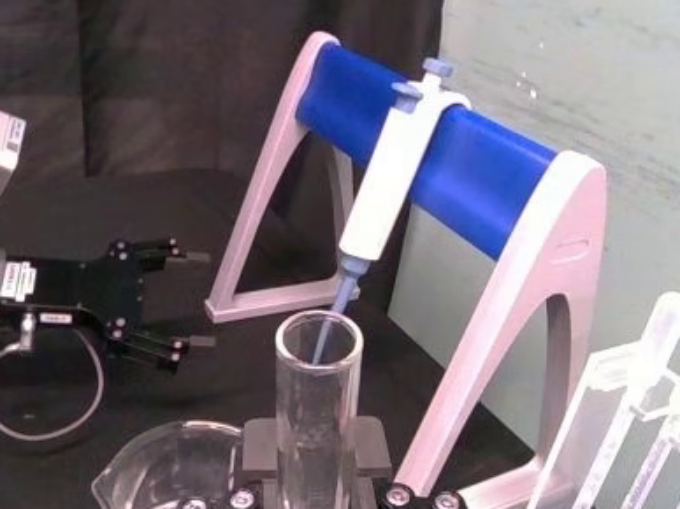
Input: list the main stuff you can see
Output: A pipette on a blue and white stand, a clear glass tube held in a gripper, a clear glass dish, a black robot gripper on the left, and a clear rack with tubes on the right.
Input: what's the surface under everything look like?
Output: It's a dark, black-looking surface, with dark fabric hanging behind it.
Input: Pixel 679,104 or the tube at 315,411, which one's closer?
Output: the tube at 315,411
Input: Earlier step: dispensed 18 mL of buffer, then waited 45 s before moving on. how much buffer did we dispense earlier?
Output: 18 mL of buffer was dispensed.
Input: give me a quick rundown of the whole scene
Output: It looks like a robotic lab setup, with a white pipette hanging on a stand that has a blue crossbar. A clear glass tube is held upright in front of it, near a clear glass dish. Another black gripper sits open on the left, and a clear rack holding tubes is at the right edge.
